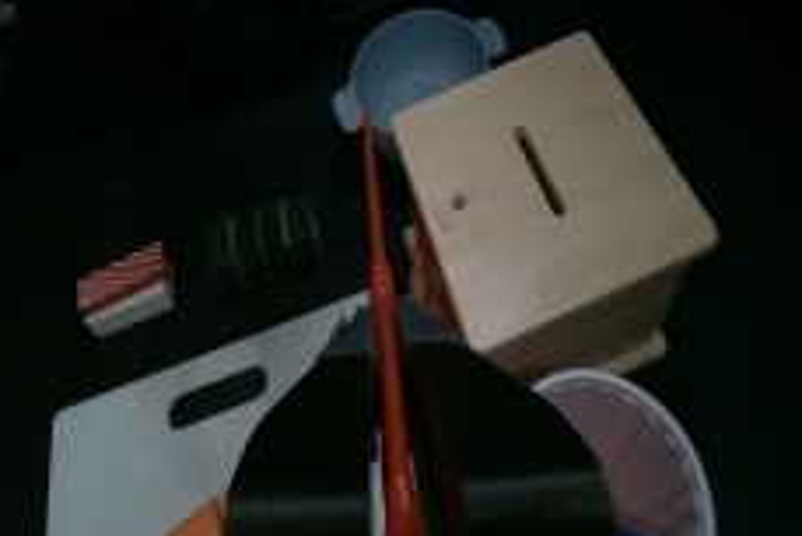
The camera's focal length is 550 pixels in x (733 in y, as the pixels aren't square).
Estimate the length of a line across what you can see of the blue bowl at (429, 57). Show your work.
Real span ≈ 13.4 cm
Edges: (343, 126), (465, 21)
Apparent span = √((465 − 343)² + (126 − 21)²) = 161 px
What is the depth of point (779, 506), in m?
0.345
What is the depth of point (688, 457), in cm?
26.4
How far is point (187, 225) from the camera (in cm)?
52.3
